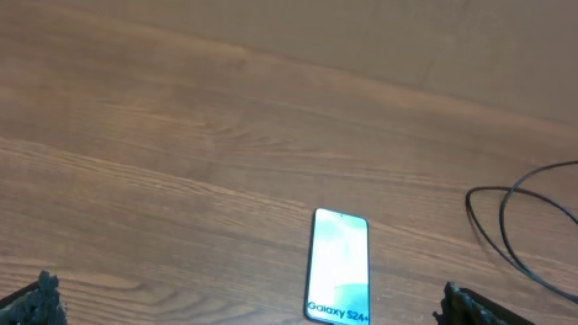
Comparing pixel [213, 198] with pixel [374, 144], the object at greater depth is pixel [374, 144].
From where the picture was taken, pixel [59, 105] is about 58.1 cm away.
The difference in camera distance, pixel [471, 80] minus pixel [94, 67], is 18.0 cm.
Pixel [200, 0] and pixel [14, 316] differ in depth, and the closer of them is pixel [14, 316].
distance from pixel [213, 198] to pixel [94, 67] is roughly 33.9 cm
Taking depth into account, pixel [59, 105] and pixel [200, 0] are 33.3 cm apart.
